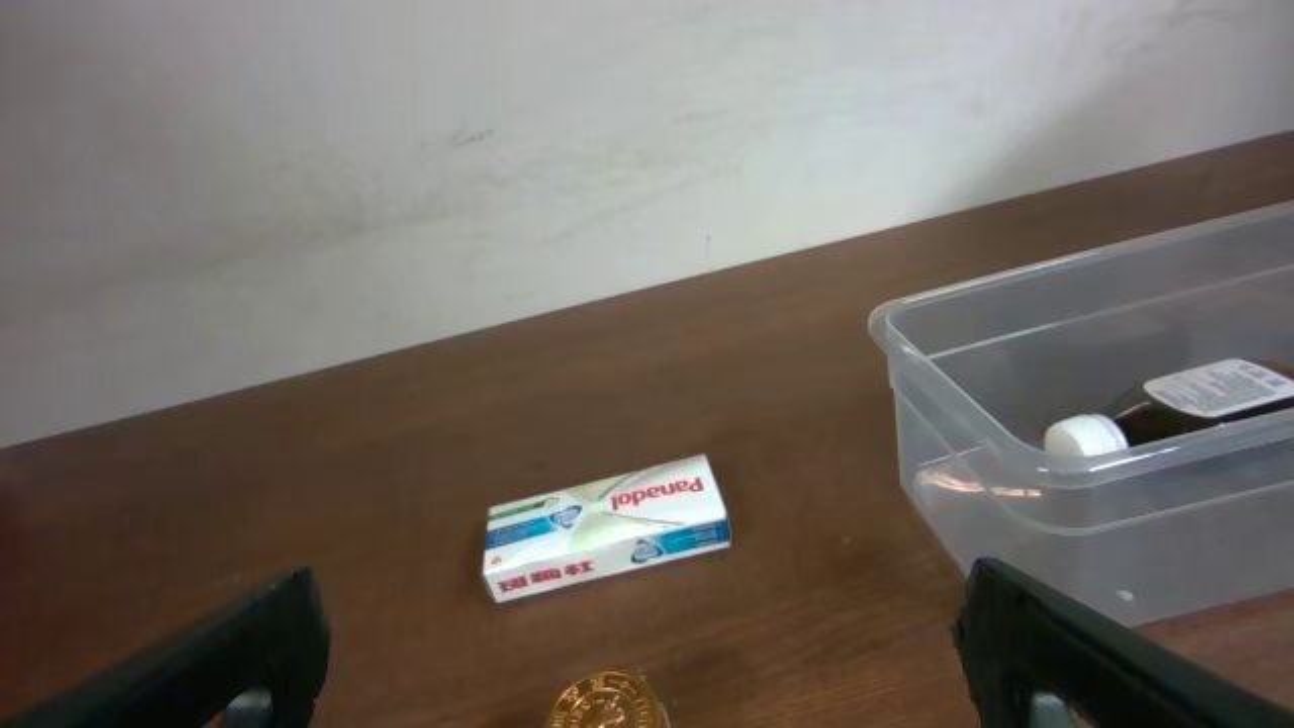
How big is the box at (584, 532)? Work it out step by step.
Physical size: about 12.2 cm
Edges: (483, 557), (721, 499)
Apparent size = sqrt((721 - 483)^2 + (557 - 499)^2) = 245 px
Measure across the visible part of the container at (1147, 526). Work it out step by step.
Physical size: about 15.9 cm
Edges: (1077, 255), (1159, 618)
Apparent size = sqrt((1159 - 1077)^2 + (618 - 255)^2) = 372 px
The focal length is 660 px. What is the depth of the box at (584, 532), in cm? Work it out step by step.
Depth = focal length * physical size / apparent size = 660 * 12.2 / 245 = 32.9 cm
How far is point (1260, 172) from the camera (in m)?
0.581
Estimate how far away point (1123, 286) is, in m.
0.313
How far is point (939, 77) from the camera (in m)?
0.587
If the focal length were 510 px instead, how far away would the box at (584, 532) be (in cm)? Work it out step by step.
Depth = focal length * physical size / apparent size = 510 * 12.2 / 245 = 25.4 cm
